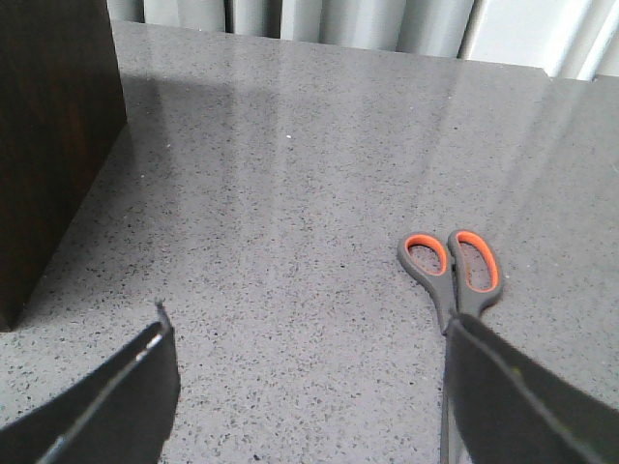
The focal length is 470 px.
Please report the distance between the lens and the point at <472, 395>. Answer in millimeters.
It's about 101 millimeters away.

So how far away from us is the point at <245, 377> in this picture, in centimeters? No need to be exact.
Estimated at 29 centimeters.

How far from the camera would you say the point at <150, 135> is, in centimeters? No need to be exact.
Looks like 46 centimeters.

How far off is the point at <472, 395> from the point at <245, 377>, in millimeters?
My estimate is 209 millimeters.

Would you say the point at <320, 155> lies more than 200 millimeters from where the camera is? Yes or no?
yes

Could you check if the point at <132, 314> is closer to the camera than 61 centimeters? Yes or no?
yes

